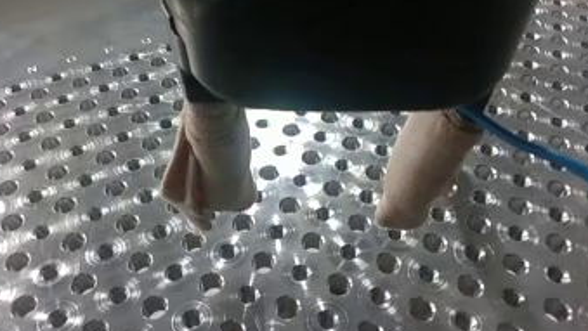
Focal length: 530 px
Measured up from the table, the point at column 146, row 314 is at 0.0 centimetres.
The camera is 16.0 centimetres above the table.
